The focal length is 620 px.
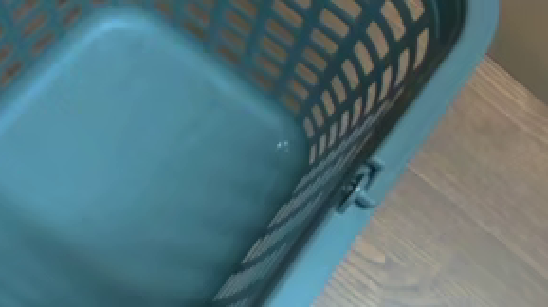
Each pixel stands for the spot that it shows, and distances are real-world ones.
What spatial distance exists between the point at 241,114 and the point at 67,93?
0.146m

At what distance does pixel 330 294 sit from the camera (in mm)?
540

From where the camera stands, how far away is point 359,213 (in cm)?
27.6

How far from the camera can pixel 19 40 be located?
0.500 metres

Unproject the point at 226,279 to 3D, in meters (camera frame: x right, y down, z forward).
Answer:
(-0.038, 0.103, 0.500)

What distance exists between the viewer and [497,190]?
0.605 meters

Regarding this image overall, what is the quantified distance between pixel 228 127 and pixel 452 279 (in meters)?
0.251

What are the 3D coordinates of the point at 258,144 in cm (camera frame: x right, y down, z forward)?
(-1.2, -0.7, 55.1)

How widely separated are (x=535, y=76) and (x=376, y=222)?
249 mm

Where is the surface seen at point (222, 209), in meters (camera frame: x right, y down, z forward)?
(-0.042, 0.048, 0.525)

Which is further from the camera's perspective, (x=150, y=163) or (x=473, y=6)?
(x=150, y=163)

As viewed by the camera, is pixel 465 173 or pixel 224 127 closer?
pixel 224 127

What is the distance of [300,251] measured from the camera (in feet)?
0.888

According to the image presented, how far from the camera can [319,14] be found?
1.427ft

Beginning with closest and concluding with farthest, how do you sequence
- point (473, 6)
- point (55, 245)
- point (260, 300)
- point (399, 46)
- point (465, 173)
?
point (260, 300)
point (473, 6)
point (399, 46)
point (55, 245)
point (465, 173)

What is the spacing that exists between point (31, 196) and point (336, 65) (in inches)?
10.32

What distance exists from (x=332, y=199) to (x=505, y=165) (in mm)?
392

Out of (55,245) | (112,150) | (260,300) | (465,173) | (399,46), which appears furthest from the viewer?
(465,173)

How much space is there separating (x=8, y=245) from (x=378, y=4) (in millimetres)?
331

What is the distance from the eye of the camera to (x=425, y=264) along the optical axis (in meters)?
0.564

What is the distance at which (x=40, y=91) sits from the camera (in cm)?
53.5

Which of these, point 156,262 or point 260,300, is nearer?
point 260,300

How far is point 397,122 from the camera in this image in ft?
0.944
